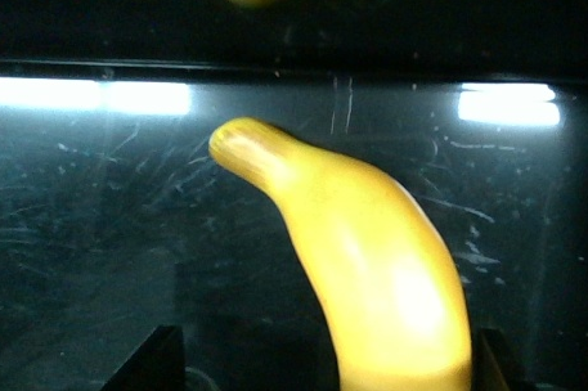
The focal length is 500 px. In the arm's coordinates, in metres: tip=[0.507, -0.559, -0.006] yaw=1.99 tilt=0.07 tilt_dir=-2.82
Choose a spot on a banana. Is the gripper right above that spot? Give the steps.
Banana: pixel (378, 266)
Spot straight below the gripper: (330, 361)
Offset right in the image ≈ 0.016 m
Offset up in the image ≈ 0.040 m
Image right, in the arm's axes = (cos(yaw), sin(yaw)) = (cos(1.99), sin(1.99)) = (-0.407, 0.913)
Image up, in the arm's axes = (-sin(yaw), cos(yaw)) = (-0.913, -0.407)
Move = offset right × image right + offset up × image up = 0.016 × (-0.407, 0.913) + 0.040 × (-0.913, -0.407) = (-0.043, -0.002) m
Target = tip + move = (0.507, -0.559) + (-0.043, -0.002) = (0.464, -0.561) m
Distance to move = √((-0.043)² + (-0.002)²) = 0.043 m
Lined up (within 0.02 m)? 0.043 ≥ 0.02, so no
